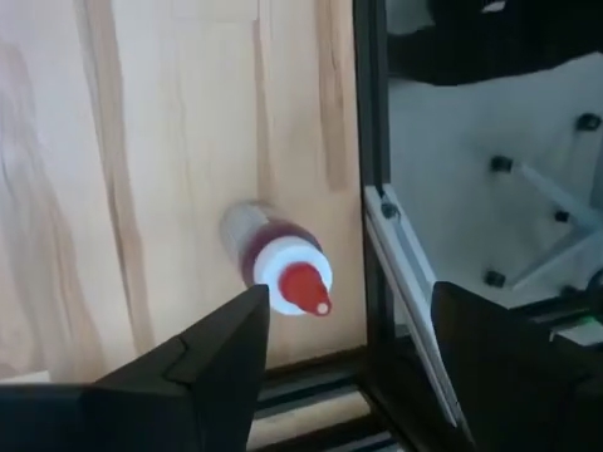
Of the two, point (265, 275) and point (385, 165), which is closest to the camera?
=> point (265, 275)
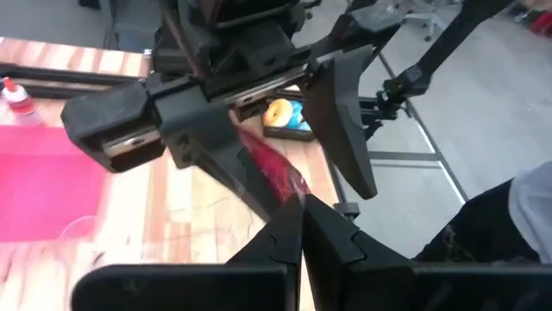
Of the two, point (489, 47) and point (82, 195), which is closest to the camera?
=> point (82, 195)
